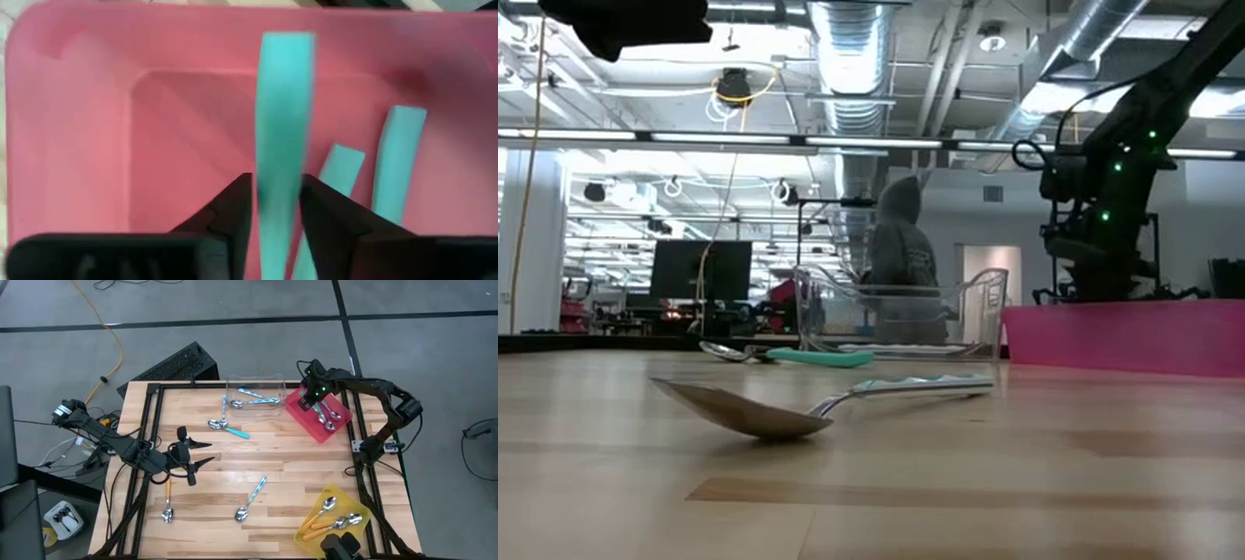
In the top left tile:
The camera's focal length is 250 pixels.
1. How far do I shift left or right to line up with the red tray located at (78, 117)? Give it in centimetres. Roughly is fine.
12 centimetres to the left
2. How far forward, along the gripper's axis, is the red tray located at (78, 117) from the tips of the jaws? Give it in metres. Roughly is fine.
0.05 metres
